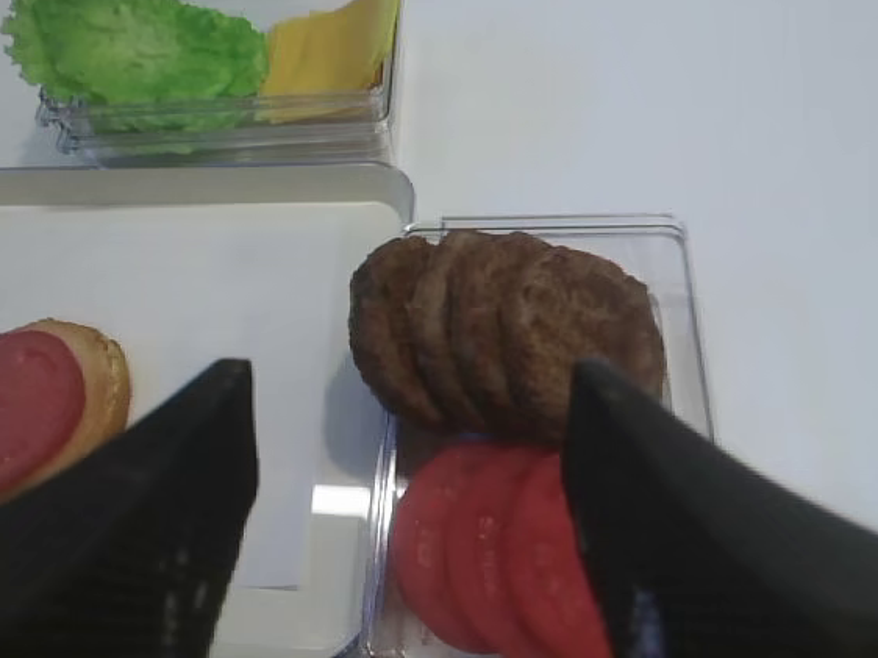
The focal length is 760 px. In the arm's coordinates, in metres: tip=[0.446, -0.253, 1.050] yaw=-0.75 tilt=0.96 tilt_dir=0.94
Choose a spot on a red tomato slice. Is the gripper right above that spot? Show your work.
Red tomato slice: pixel (546, 575)
Spot straight below the gripper: (499, 612)
Offset right in the image ≈ 0.018 m
Offset up in the image ≈ 0.013 m
Image right, in the arm's axes = (cos(yaw), sin(yaw)) = (cos(-0.75), sin(-0.75)) = (0.732, -0.682)
Image up, in the arm's axes = (-sin(yaw), cos(yaw)) = (0.682, 0.732)
Move = offset right × image right + offset up × image up = 0.018 × (0.732, -0.682) + 0.013 × (0.682, 0.732) = (0.022, -0.003) m
Goal = tip + move = (0.446, -0.253) + (0.022, -0.003) = (0.468, -0.256) m
Distance to move = √(0.022² + (-0.003)²) = 0.022 m
Lined up (within 0.02 m)? 0.022 ≥ 0.02, so no
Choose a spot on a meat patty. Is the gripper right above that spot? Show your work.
Meat patty: pixel (383, 283)
Spot straight below the gripper: (499, 612)
Offset right in the image ≈ -0.037 m
Offset up in the image ≈ 0.121 m
Image right, in the arm's axes = (cos(yaw), sin(yaw)) = (cos(-0.75), sin(-0.75)) = (0.732, -0.682)
Image up, in the arm's axes = (-sin(yaw), cos(yaw)) = (0.682, 0.732)
Move = offset right × image right + offset up × image up = -0.037 × (0.732, -0.682) + 0.121 × (0.682, 0.732) = (0.055, 0.114) m
Goal = tip + move = (0.446, -0.253) + (0.055, 0.114) = (0.501, -0.139) m
Distance to move = √(0.055² + 0.114²) = 0.127 m
Lined up (within 0.02 m)? 0.127 ≥ 0.02, so no
